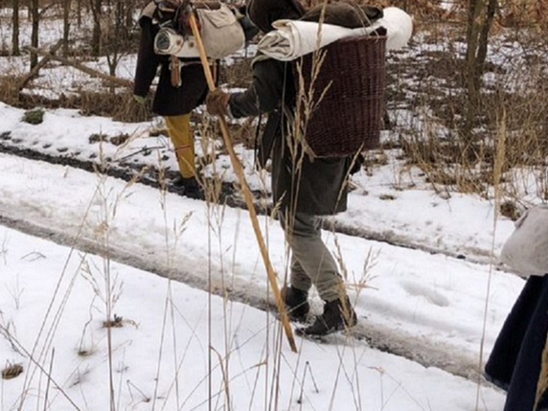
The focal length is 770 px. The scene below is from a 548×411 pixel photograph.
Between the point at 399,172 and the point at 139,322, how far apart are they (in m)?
3.70

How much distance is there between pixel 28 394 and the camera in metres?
3.13

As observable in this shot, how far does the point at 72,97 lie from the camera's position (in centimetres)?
975

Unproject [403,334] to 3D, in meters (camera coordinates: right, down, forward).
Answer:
(0.70, 0.70, 4.14)

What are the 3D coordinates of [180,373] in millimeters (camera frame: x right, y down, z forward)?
(-418, 750, 3396)

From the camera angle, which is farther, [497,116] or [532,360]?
[497,116]

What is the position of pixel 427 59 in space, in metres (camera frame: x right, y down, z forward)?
(1.94, -1.84, 9.78)

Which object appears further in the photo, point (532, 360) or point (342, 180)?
point (342, 180)

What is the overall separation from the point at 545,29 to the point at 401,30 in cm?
578

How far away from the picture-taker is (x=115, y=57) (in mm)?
10156

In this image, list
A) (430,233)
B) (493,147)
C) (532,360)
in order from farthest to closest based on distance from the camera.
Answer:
(493,147)
(430,233)
(532,360)

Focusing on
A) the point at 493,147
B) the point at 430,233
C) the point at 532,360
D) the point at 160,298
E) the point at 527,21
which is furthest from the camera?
the point at 527,21

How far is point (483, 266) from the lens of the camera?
5166mm

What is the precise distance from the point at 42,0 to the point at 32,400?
45.6ft

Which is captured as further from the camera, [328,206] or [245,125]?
[245,125]

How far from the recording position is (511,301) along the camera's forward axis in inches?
180

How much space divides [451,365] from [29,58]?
1124 cm

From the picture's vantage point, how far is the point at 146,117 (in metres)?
9.01

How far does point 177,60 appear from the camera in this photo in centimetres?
530

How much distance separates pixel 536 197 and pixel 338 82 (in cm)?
329

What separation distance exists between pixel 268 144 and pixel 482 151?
3554 millimetres

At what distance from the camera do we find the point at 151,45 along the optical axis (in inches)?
245

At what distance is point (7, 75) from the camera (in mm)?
10550
